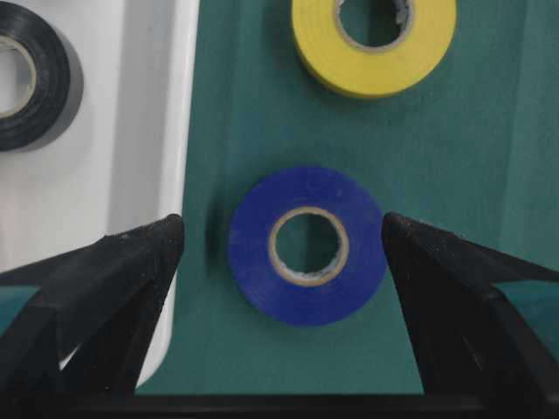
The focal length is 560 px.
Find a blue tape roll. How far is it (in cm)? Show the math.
Position in the image: (295, 305)
Opposite edges: (297, 167), (314, 324)
Size in the image = √((314 − 297)² + (324 − 167)²) = 158 px
True size ≈ 7.3 cm
Distance from the camera = focal length × true size ÷ size in the image = 560 × 7.3 ÷ 158 = 25.9 cm
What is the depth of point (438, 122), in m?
0.271
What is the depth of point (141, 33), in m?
0.265
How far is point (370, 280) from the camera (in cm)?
25.6
